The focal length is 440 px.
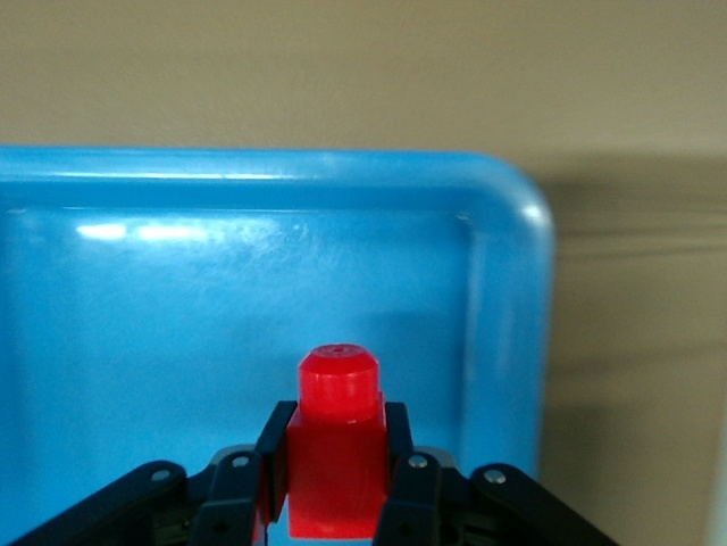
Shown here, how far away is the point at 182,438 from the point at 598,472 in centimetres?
21.0

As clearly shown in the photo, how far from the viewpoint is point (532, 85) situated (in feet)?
0.635

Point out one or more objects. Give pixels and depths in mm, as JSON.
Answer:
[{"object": "red block", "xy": [333, 449], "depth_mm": 136}, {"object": "blue tray", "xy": [227, 286], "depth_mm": 201}]

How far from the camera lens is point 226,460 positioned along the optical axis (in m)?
0.118

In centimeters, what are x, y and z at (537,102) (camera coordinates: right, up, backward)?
(7.6, 7.8, -19.5)

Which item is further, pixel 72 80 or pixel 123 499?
pixel 72 80

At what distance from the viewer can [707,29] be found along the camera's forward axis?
0.193 m

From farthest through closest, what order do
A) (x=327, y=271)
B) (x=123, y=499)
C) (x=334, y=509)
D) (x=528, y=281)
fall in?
(x=327, y=271) > (x=528, y=281) > (x=334, y=509) > (x=123, y=499)

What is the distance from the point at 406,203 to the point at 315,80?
0.217 feet

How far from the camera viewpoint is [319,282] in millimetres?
202

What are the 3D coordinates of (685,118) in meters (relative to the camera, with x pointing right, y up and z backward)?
(0.145, 0.072, -0.198)

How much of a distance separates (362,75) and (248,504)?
0.169m

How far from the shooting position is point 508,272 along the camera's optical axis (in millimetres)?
184

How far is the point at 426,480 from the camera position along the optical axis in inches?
4.26

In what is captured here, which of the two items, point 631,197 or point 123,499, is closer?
point 123,499

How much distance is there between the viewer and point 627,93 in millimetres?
196

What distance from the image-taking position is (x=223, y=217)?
0.643 feet

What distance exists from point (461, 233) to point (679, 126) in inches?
4.36
